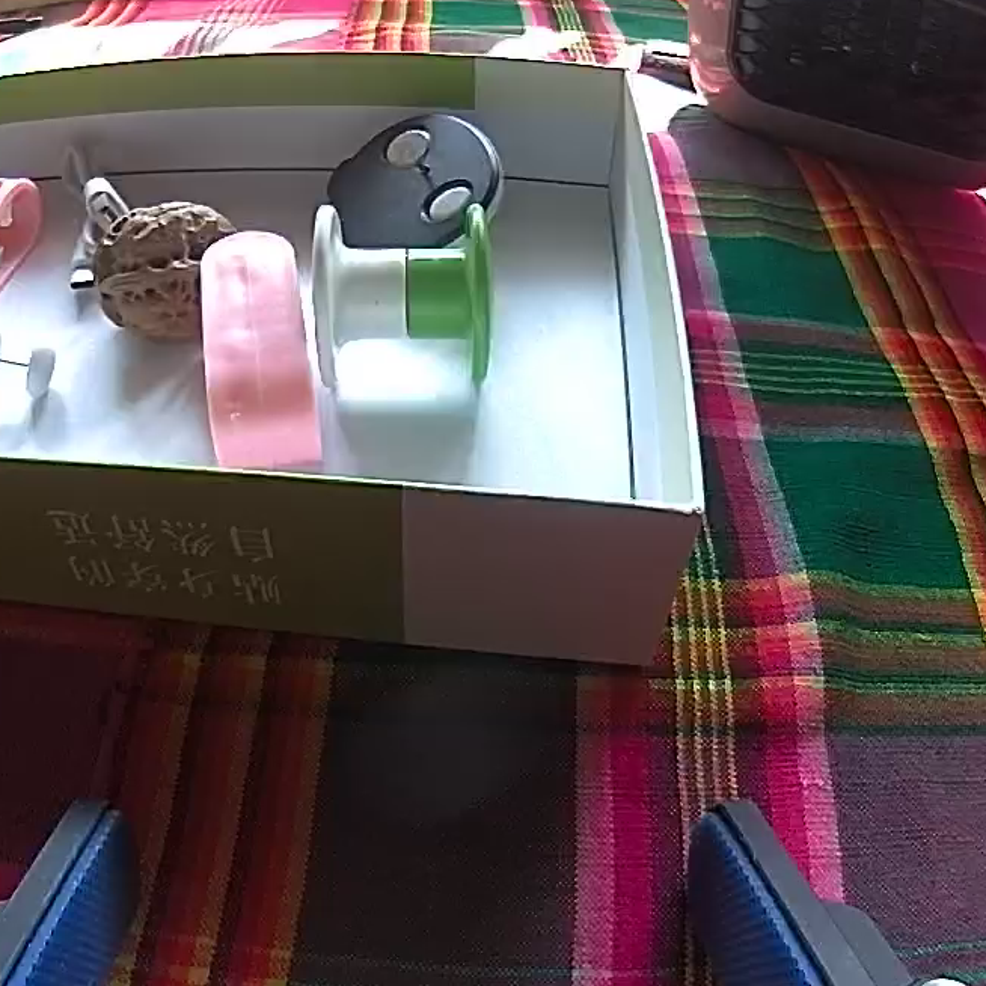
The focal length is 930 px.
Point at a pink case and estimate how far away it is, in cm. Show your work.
Pixel: (263, 346)
Opposite edges: (202, 356), (310, 347)
Size in the image = sqrt((310 - 202)^2 + (356 - 347)^2) = 108 px
Physical size ≈ 1.8 cm
Depth = focal length * physical size / size in the image = 930 * 1.8 / 108 = 15.5 cm
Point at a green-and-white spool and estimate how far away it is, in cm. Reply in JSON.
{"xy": [406, 308], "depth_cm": 16.0}
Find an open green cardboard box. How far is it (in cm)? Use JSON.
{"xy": [112, 549], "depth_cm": 12.8}
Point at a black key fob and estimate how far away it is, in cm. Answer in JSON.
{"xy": [416, 180], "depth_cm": 19.0}
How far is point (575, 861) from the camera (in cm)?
12.0
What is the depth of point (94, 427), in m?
0.170
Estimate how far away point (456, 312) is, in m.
0.159
